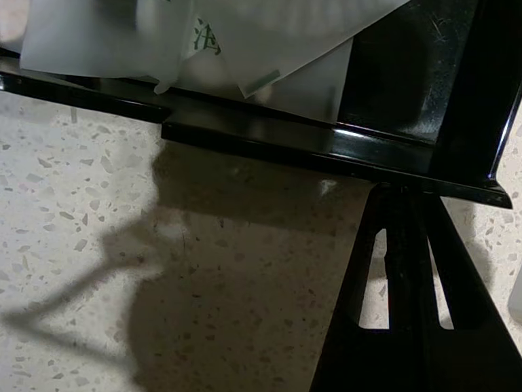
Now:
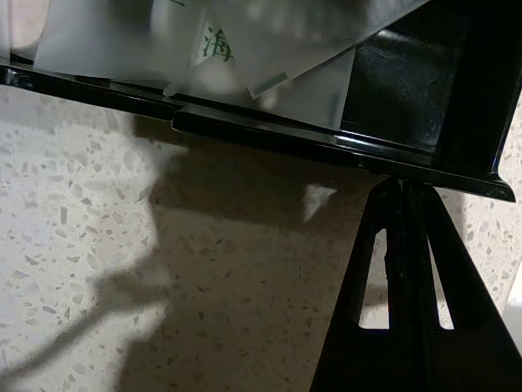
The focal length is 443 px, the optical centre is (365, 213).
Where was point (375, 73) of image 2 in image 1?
moved
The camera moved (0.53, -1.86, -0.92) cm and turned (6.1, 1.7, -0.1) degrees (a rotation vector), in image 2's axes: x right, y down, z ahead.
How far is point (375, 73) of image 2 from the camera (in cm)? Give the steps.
Match in image 1: it moved, so can't triangulate
Estimated depth: about 14.1 cm
